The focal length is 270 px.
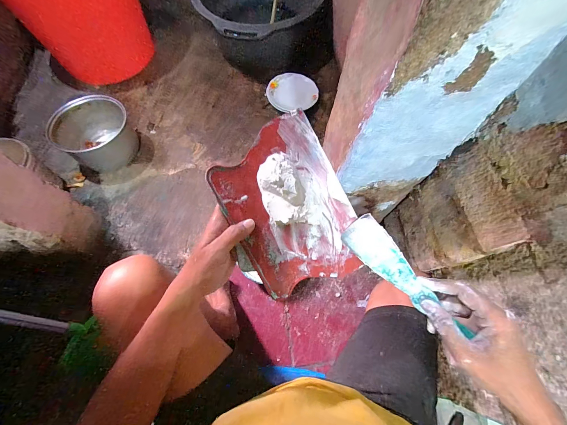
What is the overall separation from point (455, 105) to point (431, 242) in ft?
1.03

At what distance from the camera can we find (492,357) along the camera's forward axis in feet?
0.82

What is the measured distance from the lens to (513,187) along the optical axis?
359mm

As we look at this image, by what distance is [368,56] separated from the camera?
0.34m

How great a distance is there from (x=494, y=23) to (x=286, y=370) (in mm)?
781

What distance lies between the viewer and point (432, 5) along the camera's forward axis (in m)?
0.23

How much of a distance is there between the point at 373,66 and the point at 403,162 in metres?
0.20

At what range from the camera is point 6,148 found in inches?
28.23

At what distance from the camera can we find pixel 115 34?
1.13 meters

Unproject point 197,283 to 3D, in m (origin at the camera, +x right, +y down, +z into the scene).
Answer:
(-0.095, 0.079, 0.296)

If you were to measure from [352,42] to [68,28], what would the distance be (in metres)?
1.17

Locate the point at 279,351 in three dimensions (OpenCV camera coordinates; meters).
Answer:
(-0.010, 0.380, 0.725)

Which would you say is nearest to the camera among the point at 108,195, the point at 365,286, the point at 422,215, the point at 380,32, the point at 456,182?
the point at 380,32

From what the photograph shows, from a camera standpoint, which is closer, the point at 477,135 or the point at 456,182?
the point at 477,135

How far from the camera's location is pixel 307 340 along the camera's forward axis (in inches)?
29.39

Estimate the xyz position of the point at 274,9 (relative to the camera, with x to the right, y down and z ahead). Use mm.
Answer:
(-35, -837, 1099)

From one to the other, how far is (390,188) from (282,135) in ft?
1.16

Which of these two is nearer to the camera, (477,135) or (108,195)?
(477,135)

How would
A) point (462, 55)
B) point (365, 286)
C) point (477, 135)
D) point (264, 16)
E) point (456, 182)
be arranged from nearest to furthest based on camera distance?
point (462, 55) < point (477, 135) < point (456, 182) < point (365, 286) < point (264, 16)

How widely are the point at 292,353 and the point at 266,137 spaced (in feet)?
2.08

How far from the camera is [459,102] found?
0.34 meters

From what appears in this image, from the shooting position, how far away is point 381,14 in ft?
0.97

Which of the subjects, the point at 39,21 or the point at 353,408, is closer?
the point at 353,408
